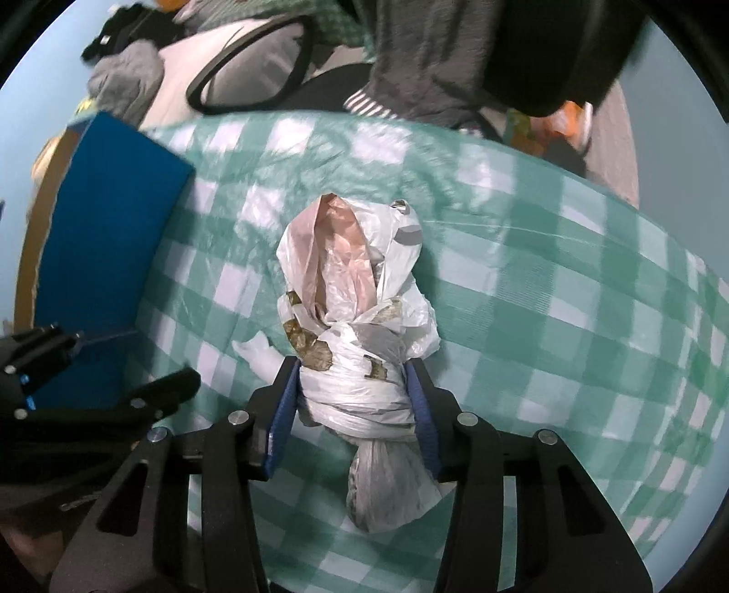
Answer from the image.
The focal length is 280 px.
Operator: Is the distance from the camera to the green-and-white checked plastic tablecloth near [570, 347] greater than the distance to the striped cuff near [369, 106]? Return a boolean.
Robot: False
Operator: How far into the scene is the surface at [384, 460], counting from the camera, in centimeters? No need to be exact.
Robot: 9 cm or so.
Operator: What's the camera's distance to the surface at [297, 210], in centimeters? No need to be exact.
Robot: Its depth is about 17 cm.
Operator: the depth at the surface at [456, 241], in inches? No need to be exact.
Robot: I'd estimate 6 in.
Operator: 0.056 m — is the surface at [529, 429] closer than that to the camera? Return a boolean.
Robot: False
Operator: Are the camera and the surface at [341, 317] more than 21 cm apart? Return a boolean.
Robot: False
